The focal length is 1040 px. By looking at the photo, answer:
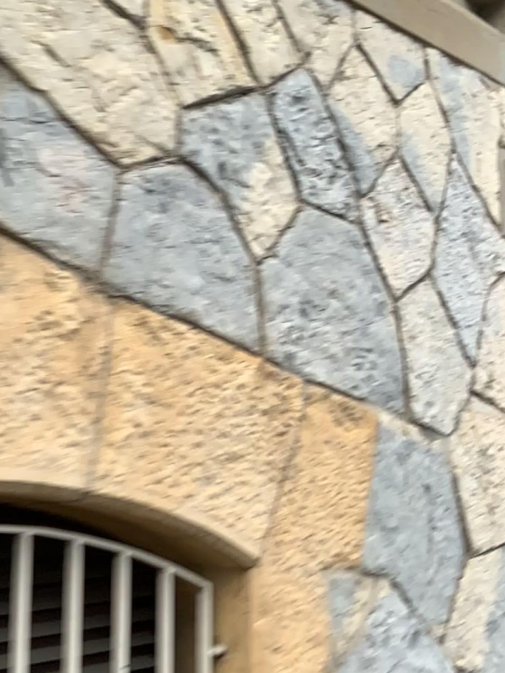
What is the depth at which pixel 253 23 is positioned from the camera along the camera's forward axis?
2255 mm

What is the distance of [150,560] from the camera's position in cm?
207

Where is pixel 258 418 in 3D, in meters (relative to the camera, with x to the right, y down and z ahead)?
(0.01, 0.17, 2.12)

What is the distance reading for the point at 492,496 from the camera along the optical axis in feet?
9.19

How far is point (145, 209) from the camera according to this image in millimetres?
1967

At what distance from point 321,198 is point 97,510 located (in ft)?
2.99

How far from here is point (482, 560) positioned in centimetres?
275

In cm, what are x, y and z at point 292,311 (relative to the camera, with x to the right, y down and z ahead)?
(9, -6, 225)

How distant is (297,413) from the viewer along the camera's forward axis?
2223 mm

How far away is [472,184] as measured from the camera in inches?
115

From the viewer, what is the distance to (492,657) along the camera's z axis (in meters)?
2.69

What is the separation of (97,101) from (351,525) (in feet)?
3.56

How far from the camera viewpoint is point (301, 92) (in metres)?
2.36

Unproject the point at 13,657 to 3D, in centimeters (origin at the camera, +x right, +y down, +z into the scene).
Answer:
(-39, 53, 174)
